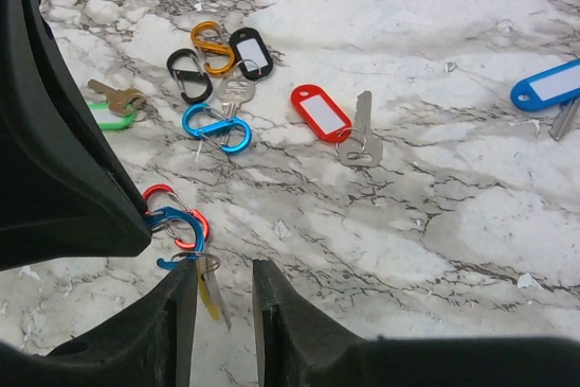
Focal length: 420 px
**Looking from the camera, should the label 'the red-tagged key at <331, 124> is on the right of the blue carabiner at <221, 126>' be rejected?**
no

**If the red-tagged key at <331, 124> and the blue carabiner traded places, would the red-tagged key at <331, 124> end up to the right or left of the blue carabiner?**
left

